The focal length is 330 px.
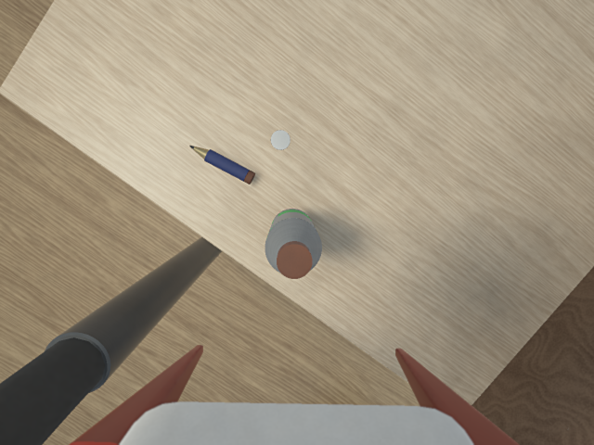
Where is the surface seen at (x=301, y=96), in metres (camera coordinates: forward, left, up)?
(0.418, -0.005, 0.160)

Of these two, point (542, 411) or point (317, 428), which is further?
point (542, 411)

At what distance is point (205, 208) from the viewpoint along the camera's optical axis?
435 millimetres

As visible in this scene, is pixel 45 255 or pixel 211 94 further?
pixel 45 255

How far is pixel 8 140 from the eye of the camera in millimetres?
1318

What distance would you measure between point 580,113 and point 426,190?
8.77 inches

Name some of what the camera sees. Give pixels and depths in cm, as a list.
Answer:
- coin (280,140): 42.3 cm
- bottle (293,251): 27.2 cm
- marker (225,164): 41.1 cm

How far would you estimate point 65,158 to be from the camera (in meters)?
1.333

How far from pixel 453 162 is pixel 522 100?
0.117 meters

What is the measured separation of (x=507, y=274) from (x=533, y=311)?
6.9 centimetres

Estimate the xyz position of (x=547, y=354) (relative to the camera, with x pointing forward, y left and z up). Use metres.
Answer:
(0.498, -0.380, -0.201)

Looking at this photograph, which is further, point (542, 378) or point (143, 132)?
point (542, 378)

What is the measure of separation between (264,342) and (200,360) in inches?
11.73

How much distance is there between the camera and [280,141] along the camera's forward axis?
42.3cm

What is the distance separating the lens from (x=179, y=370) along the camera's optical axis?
0.131m

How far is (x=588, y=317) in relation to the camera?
48.0cm

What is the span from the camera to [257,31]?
0.407 m

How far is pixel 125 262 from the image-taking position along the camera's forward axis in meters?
1.399
